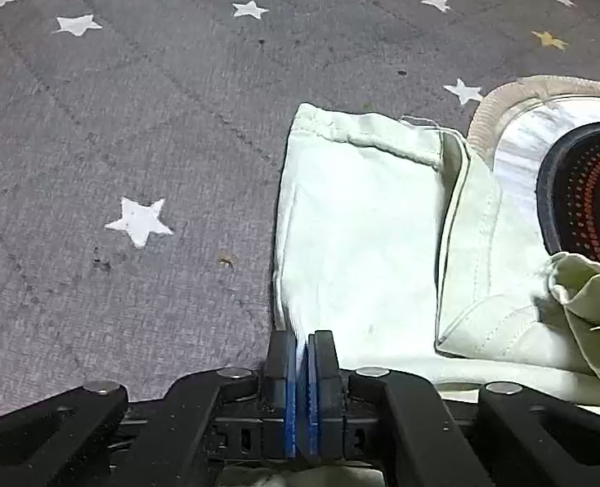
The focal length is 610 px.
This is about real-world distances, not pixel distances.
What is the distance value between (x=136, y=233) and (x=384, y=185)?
0.09m

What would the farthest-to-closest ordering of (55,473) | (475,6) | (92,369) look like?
1. (475,6)
2. (92,369)
3. (55,473)

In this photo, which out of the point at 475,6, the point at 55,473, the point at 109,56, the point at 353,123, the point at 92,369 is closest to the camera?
the point at 55,473

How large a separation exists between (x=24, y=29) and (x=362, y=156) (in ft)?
0.66

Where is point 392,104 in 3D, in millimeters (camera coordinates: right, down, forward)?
(46, -68, 291)

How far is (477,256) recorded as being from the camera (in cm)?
20.4

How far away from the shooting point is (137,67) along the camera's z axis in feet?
0.92

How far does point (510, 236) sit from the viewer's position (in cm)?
21.7

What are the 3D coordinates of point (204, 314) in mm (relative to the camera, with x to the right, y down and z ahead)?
(-30, 22, 189)

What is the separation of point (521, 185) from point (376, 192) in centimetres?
8.4

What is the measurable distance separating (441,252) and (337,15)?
0.681 feet

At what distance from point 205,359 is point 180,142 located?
10.4cm

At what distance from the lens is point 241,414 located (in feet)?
0.36

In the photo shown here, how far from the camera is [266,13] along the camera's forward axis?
342mm

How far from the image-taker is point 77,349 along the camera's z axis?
0.564 ft

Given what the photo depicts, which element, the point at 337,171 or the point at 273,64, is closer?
the point at 337,171

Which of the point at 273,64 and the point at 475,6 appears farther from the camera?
the point at 475,6

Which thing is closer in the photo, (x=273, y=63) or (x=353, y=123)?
(x=353, y=123)

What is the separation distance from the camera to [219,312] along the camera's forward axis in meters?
0.19

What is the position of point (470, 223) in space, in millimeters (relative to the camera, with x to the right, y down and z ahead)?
(61, -7, 212)

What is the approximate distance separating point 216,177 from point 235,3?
0.17 metres

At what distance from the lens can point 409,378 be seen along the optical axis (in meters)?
0.11

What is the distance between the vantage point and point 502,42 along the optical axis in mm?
371
